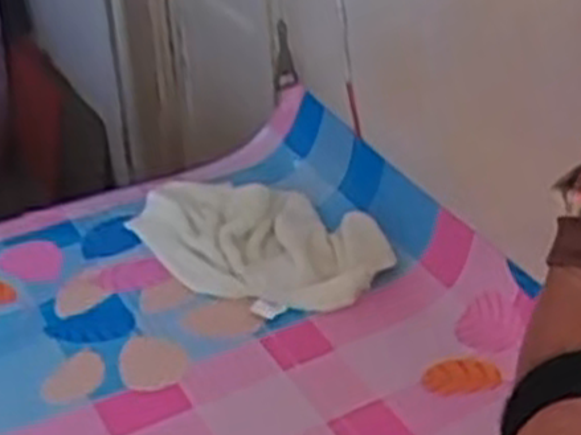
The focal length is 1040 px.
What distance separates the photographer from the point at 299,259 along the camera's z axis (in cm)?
105.8

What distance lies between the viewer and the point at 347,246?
1.030 metres

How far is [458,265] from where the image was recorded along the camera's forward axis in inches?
39.41

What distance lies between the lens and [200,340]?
3.329 feet

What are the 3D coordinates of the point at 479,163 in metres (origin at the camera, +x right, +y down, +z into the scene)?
(0.183, -0.053, 0.999)

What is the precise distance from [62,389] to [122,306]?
0.110m

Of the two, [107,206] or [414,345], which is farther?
[107,206]

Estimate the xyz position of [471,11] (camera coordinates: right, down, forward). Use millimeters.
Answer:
(173, -198, 988)

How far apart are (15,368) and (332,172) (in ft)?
1.234

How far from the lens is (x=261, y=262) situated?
1059mm

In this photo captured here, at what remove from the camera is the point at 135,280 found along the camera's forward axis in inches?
43.22

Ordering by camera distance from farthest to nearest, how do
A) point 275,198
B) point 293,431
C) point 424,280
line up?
point 275,198
point 424,280
point 293,431

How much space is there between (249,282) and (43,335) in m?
0.203

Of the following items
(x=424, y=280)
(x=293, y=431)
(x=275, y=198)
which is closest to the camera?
(x=293, y=431)

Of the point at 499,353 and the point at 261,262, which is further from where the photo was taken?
the point at 261,262

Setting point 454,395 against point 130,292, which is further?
point 130,292

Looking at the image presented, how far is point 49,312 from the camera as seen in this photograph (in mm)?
1060

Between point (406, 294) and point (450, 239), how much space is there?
0.227 ft

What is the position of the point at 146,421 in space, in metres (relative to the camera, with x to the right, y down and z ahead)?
(-0.125, 0.179, 0.937)

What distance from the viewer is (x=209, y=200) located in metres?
1.151

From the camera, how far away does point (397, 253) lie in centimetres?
108.6

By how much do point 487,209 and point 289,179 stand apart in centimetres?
27.3

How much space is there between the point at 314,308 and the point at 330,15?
1.062ft
